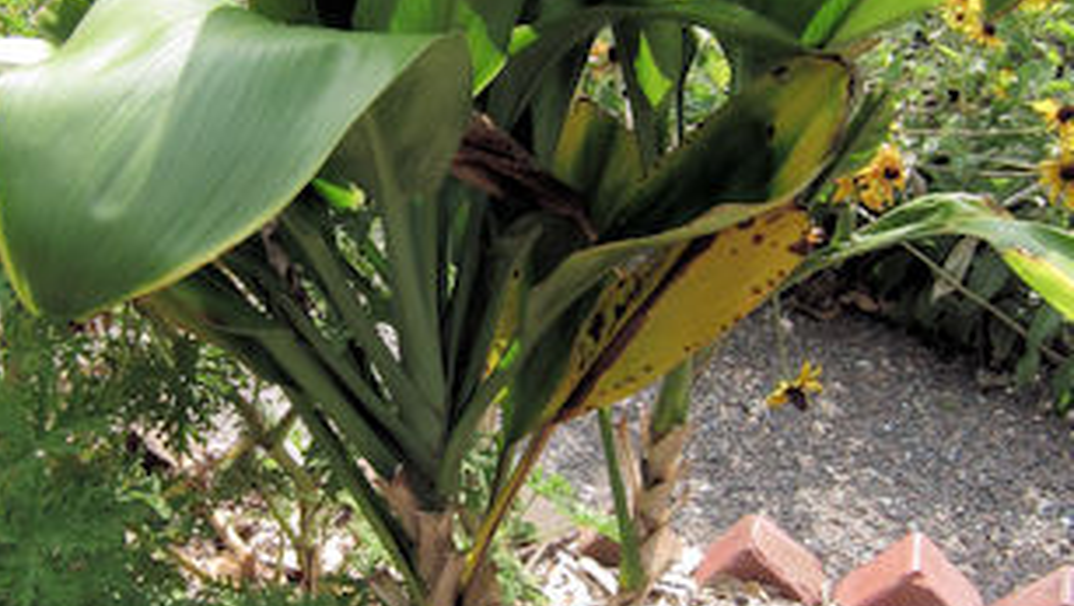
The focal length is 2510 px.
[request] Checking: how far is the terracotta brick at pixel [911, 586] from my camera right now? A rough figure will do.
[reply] As far as I can tell, the terracotta brick at pixel [911, 586] is 8 ft from the camera.
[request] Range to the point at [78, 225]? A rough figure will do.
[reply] The point at [78, 225] lies at roughly 4 ft from the camera.
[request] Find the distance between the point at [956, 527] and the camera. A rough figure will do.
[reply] The camera is separated from the point at [956, 527] by 9 ft.
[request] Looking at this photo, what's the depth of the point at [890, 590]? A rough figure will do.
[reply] The estimated depth of the point at [890, 590] from the camera is 8 ft.
